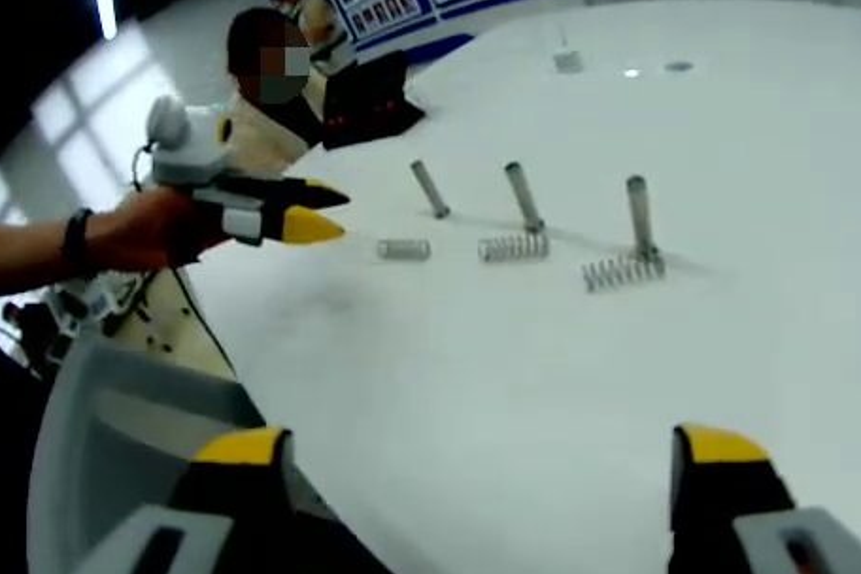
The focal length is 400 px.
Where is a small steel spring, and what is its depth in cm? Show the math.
Position in the image: (518, 246)
Opposite edges: (478, 250), (548, 246)
Apparent size = √((548 − 478)² + (250 − 246)²) = 70 px
Real size ≈ 5.2 cm
Depth = focal length × real size / apparent size = 400 × 5.2 / 70 = 29.7 cm
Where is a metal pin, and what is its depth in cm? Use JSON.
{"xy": [442, 212], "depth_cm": 36.6}
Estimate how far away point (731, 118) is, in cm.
32.3
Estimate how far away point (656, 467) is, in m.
0.147
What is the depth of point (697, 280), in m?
0.213
